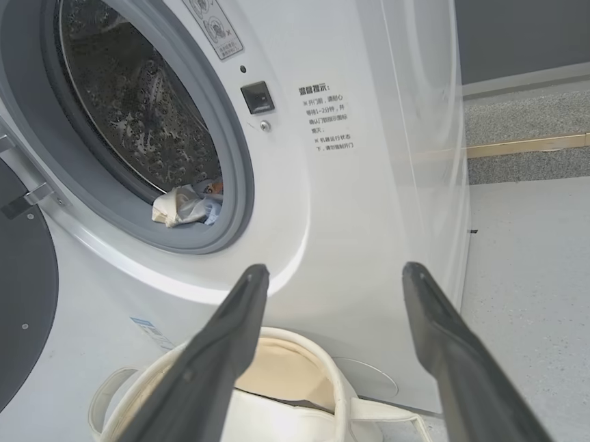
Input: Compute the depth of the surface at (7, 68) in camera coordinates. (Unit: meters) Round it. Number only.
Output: 0.39
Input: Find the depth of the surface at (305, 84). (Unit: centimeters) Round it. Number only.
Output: 23
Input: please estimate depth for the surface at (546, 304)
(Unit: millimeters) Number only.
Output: 532
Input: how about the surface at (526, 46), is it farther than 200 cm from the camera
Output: No
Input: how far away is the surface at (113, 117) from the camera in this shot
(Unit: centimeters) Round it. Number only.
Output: 56
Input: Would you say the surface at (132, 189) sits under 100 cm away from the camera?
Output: Yes
